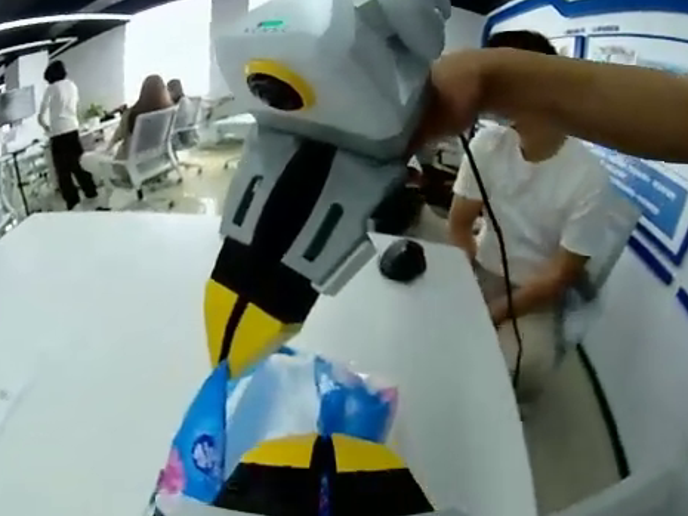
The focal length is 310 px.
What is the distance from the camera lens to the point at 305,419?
5.15 inches

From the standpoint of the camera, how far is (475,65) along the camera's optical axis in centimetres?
14.2

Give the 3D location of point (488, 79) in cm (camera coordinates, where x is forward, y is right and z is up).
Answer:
(14.4, 8.3, 10.4)

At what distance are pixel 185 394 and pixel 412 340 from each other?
0.855ft

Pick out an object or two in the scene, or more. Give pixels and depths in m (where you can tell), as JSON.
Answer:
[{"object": "dark mouse", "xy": [400, 258], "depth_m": 0.463}, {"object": "pack", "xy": [281, 410], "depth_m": 0.134}, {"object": "white shirt", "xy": [548, 204]}]

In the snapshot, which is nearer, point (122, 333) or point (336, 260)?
point (336, 260)

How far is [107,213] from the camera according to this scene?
58.3 cm

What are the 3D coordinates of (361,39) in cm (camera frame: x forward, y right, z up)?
(7.9, 0.6, 6.8)

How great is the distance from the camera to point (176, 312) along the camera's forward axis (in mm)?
353

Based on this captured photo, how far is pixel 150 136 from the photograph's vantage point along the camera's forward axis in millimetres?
1807

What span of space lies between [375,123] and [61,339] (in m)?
0.445

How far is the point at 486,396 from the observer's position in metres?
0.294

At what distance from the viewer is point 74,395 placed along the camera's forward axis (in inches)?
8.64

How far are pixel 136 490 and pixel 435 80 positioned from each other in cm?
35.9

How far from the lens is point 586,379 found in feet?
3.688

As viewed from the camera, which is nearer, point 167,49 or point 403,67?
point 403,67

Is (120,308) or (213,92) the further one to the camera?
(213,92)

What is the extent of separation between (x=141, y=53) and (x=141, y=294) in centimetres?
491.4
